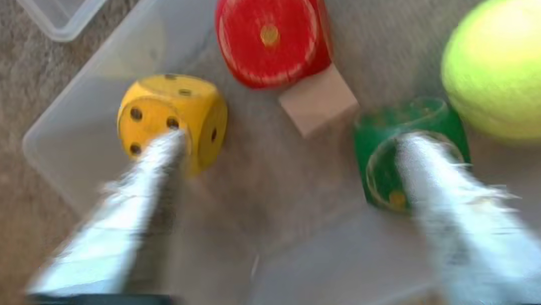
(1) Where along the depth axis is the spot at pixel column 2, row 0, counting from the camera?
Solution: 25.9 cm or so.
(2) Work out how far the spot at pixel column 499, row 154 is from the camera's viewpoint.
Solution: Roughly 21.0 cm.
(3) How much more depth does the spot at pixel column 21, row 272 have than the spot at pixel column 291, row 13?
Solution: Looks like 20.9 cm.
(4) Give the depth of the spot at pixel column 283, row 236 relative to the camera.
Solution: It's about 26.5 cm away.
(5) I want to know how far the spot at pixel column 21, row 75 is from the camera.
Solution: 27.8 cm or so.
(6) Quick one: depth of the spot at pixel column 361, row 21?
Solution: 20.3 cm or so.
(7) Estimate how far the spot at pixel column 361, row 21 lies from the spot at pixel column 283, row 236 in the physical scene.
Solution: My estimate is 16.9 cm.
